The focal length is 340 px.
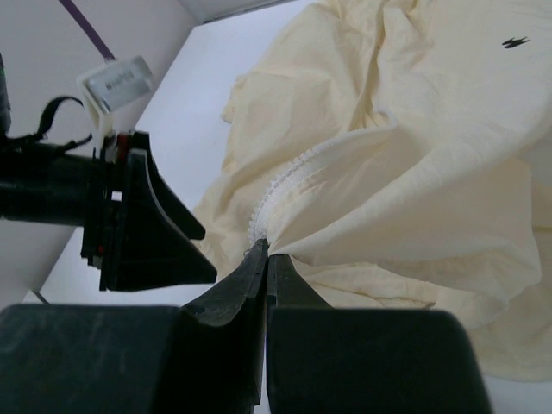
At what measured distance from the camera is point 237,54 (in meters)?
0.669

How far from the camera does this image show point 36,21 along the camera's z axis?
2.064 feet

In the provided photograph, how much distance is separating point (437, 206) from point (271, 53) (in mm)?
449

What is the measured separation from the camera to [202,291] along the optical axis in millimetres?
444

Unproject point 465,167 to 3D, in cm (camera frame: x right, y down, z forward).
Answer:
(8.3, -1.7, 15.4)

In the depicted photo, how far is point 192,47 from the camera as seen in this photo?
0.802 metres

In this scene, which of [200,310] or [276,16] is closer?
[200,310]

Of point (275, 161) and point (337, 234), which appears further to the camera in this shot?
point (275, 161)

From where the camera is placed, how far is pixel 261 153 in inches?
17.40

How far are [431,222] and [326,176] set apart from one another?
0.055 m

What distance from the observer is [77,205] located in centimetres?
23.9

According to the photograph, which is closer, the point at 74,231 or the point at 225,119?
the point at 225,119

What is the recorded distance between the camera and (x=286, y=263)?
114 millimetres

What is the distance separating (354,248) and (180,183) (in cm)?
48.2

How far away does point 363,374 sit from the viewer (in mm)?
30

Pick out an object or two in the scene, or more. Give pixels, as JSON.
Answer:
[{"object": "white zipper teeth", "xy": [285, 173]}]

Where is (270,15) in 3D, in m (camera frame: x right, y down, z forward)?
(-0.026, -0.375, 0.668)

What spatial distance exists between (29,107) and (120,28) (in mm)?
256
